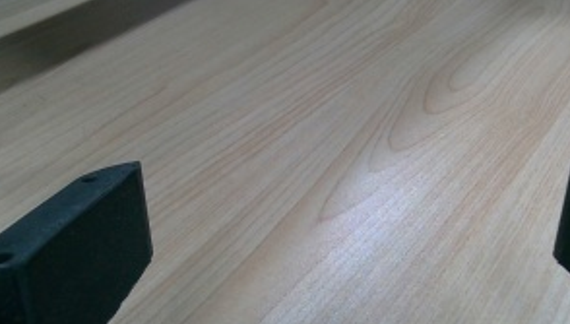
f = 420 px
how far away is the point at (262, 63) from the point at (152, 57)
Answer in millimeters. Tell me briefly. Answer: About 51 millimeters apart.
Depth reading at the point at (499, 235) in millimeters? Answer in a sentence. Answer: It's about 97 millimeters away.
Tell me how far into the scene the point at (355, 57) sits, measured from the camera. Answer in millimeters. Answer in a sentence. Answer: Its depth is about 164 millimeters.
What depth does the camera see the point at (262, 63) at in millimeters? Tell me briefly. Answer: Depth: 169 millimeters.
